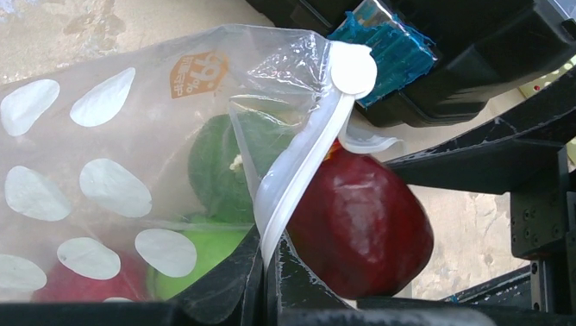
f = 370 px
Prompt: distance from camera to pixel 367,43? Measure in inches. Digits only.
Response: 10.5

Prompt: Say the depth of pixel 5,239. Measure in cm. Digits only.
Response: 25.1

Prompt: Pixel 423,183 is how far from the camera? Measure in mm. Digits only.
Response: 215

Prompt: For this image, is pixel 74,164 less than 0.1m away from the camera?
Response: Nope.

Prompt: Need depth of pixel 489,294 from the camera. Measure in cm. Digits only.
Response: 42.7

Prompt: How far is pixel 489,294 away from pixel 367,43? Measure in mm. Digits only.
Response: 339

